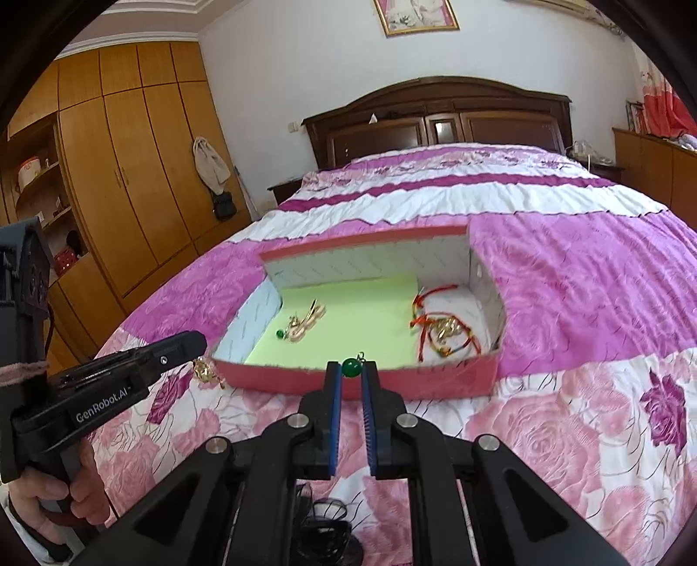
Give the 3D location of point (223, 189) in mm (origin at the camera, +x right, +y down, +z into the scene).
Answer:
(-1124, -1013, 2043)

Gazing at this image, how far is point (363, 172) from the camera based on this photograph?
1314mm

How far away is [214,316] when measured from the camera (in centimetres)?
39.8

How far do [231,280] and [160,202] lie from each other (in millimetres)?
1717

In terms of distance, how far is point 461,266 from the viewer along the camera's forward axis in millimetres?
292

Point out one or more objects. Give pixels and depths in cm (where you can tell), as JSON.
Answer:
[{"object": "green bead earring", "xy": [351, 367], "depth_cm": 11.8}, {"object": "small green bead", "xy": [280, 335], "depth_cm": 32.0}, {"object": "shallow red box", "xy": [436, 380], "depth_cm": 18.3}, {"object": "gold ornament", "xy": [207, 372]}]

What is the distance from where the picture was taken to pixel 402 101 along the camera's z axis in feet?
4.82

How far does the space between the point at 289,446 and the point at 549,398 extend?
0.20m

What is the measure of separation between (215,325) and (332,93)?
2.02m

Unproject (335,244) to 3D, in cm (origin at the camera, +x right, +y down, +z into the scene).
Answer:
(-1.7, -6.9, 31.5)

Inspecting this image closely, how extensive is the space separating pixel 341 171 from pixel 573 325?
144.9 centimetres

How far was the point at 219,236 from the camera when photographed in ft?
6.96

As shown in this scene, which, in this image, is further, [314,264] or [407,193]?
[407,193]

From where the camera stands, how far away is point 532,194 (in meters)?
0.55

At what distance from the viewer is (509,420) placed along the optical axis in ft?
0.53

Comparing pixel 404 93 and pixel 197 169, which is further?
pixel 197 169

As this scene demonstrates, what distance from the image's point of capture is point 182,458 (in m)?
0.19

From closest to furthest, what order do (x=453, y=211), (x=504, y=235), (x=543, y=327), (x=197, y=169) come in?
1. (x=543, y=327)
2. (x=504, y=235)
3. (x=453, y=211)
4. (x=197, y=169)
